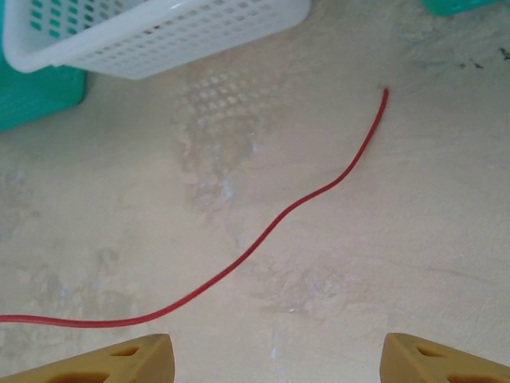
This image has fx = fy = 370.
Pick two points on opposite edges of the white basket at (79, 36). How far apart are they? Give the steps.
Actual span: about 20.3 cm
Opposite edges: (4, 38), (258, 38)
Span in the image = 258 - 4 = 254 px
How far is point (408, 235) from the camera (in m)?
0.240
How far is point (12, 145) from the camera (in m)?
0.461
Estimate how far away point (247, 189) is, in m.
0.299
